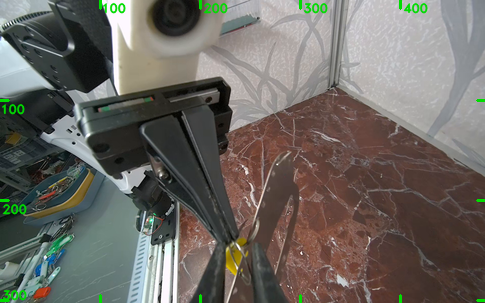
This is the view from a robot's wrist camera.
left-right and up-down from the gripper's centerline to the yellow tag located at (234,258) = Left: 0.0 centimetres and down: 1.0 centimetres
